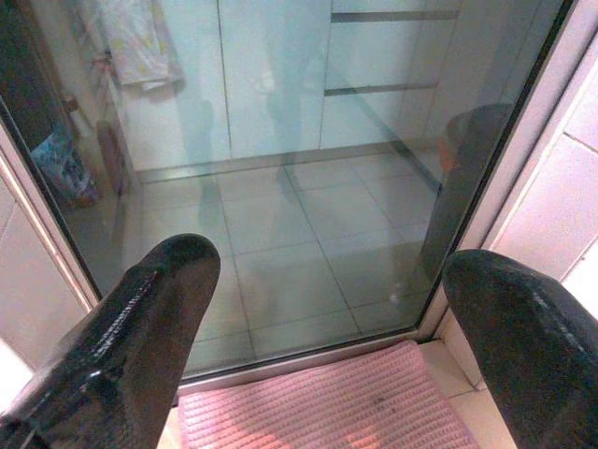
Estimate the distance from the camera to the surface at (580, 123). [millimeters] Use a full sentence.
=> Measured from the camera, the surface at (580, 123) is 511 mm away.
Estimate the distance from the camera to the surface at (551, 249). [millimeters] Use a full sentence.
=> Measured from the camera, the surface at (551, 249) is 586 mm away.
Estimate the distance from the camera to the surface at (575, 181). [millimeters] Use a full sentence.
=> Measured from the camera, the surface at (575, 181) is 531 mm away.
